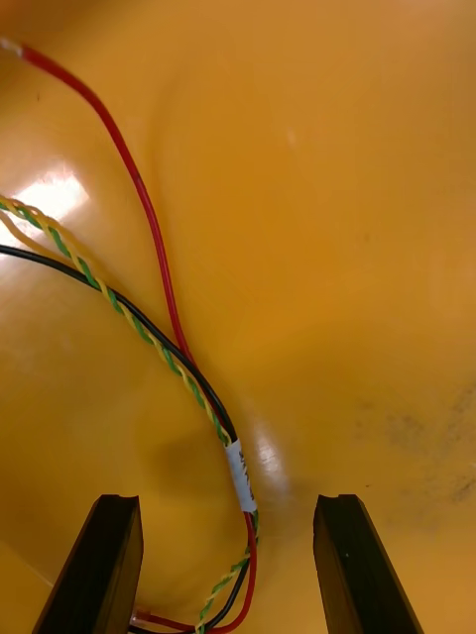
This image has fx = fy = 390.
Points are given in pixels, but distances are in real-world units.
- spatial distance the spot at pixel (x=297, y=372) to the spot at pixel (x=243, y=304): 2 centimeters.
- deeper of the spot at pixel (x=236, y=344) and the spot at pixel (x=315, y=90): The spot at pixel (x=236, y=344).
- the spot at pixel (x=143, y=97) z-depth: 8 centimeters.
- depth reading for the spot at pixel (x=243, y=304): 9 centimeters.
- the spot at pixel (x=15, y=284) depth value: 9 centimeters.
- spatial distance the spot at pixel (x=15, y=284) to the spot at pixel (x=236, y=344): 5 centimeters.
